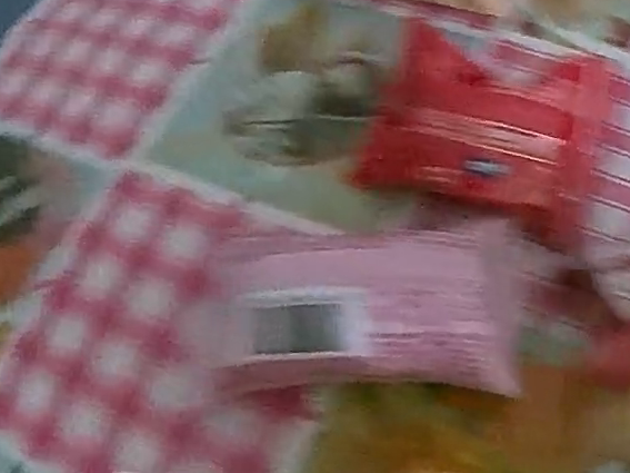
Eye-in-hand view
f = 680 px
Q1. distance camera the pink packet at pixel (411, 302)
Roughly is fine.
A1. about 8 in

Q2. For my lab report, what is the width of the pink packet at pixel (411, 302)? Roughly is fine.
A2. about 2 in

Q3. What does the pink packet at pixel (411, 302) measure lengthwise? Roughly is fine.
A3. about 4 in

